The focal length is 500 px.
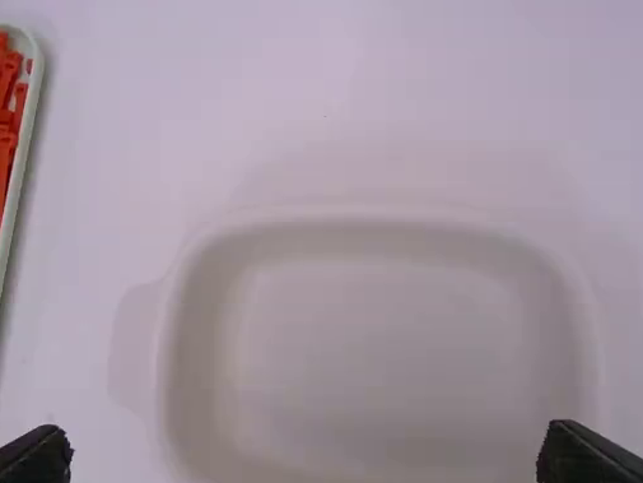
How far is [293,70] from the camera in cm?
30.3

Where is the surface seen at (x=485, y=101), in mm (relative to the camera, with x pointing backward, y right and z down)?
(-282, 90, -77)

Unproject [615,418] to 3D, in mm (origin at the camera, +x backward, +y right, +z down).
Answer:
(-232, 138, 83)

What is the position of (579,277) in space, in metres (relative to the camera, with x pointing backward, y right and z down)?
(-0.213, 0.109, 0.015)

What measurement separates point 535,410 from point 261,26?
0.266 metres

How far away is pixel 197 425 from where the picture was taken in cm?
23.9

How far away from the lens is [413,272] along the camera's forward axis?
0.850ft

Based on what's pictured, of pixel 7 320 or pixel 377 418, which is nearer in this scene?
pixel 377 418

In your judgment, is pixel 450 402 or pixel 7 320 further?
pixel 7 320

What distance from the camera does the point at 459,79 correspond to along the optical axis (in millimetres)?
287

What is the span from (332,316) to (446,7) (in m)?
0.192

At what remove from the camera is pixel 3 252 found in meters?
0.287

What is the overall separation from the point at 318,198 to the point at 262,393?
110 millimetres

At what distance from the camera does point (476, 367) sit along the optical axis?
0.244 metres

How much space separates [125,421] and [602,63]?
12.75 inches

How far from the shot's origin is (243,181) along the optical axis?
28.9 centimetres

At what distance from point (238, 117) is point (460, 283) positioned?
15.9 cm

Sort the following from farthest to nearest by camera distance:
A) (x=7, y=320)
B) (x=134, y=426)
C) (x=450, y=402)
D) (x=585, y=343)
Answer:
(x=7, y=320), (x=134, y=426), (x=450, y=402), (x=585, y=343)

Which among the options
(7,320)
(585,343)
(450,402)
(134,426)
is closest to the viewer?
(585,343)

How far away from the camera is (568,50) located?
283mm

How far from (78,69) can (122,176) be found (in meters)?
0.086

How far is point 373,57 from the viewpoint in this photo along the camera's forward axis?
0.298 meters
